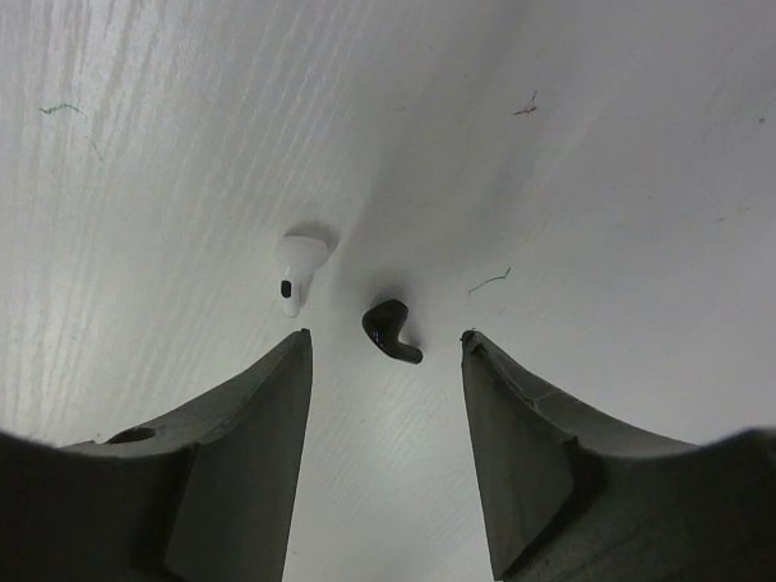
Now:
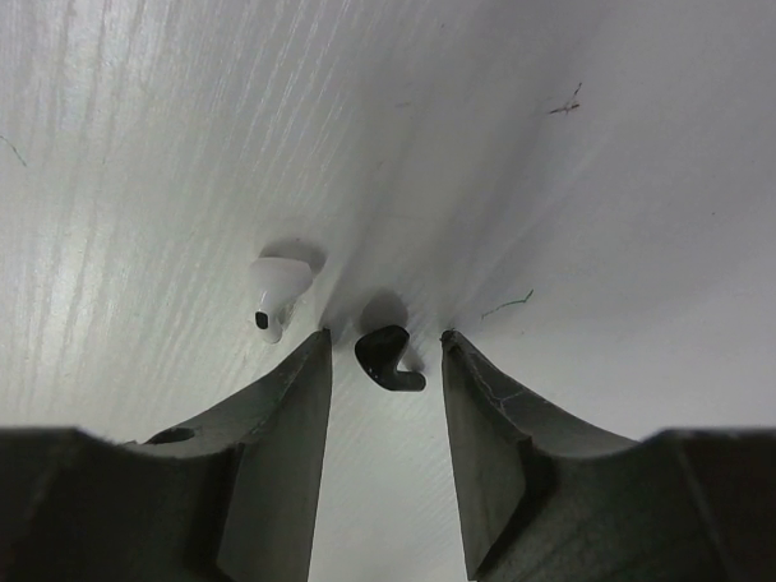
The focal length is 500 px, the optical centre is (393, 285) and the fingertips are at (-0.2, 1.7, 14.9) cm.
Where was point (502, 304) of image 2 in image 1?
[485, 280]
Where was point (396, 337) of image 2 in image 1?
[396, 311]
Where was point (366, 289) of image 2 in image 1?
[372, 267]
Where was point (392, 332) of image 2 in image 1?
[393, 306]
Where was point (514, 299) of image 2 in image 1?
[495, 275]
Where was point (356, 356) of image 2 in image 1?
[363, 327]
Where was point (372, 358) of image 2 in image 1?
[376, 328]
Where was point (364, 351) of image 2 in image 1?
[369, 323]
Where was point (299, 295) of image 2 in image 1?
[316, 271]
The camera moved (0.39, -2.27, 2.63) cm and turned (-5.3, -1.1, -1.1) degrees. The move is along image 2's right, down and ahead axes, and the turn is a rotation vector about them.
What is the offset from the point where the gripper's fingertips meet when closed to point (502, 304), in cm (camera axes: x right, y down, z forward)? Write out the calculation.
In image 1: (485, 280)
Lens distortion: small
Without the rotation = (485, 280) rotated by (5.3, 1.1, 1.1) degrees = (496, 235)
Disparity in y = 235 − 304 = -69 px
Pixels from centre = 235 − 285 = -50 px
Depth = (focal length × move down − pixels from centre × move ahead) ÷ disparity = (500 × (-2.27) − (-50) × 2.63) ÷ (-69) = (-1135 − (-131.5)) ÷ (-69) = -1003.5 ÷ (-69) = 14.5 cm
Right of the camera = (x − centre x) × depth ÷ focal length = (502 − 393) × 14.5 ÷ 500 = 3.2 cm
Down from the camera = (y − centre y) × depth ÷ focal length = (304 − 285) × 14.5 ÷ 500 = 0.6 cm
Offset = (right, down, depth) − fingertips = (3.2, 0.6, 14.5) − (-0.2, 1.7, 14.9) = (3.4, -1.1, -0.4) cm
Would closing now pinch that exact spot? maybe
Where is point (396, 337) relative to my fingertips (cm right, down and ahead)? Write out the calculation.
In image 1: (396, 311)
Lens distortion: small
Without the rotation = (396, 311) rotated by (5.3, 1.1, 1.1) degrees = (406, 265)
Disparity in y = 265 − 337 = -72 px
Pixels from centre = 265 − 285 = -20 px
Depth = (focal length × move down − pixels from centre × move ahead) ÷ disparity = (500 × (-2.27) − (-20) × 2.63) ÷ (-72) = (-1135 − (-52.6)) ÷ (-72) = -1082.4 ÷ (-72) = 15.0 cm
Right of the camera = (x − centre x) × depth ÷ focal length = (396 − 393) × 15.0 ÷ 500 = 0.1 cm
Down from the camera = (y − centre y) × depth ÷ focal length = (337 − 285) × 15.0 ÷ 500 = 1.6 cm
Offset = (right, down, depth) − fingertips = (0.1, 1.6, 15.0) − (-0.2, 1.7, 14.9) = (0.3, -0.1, 0.1) cm
Would closing now pinch that exact spot? yes
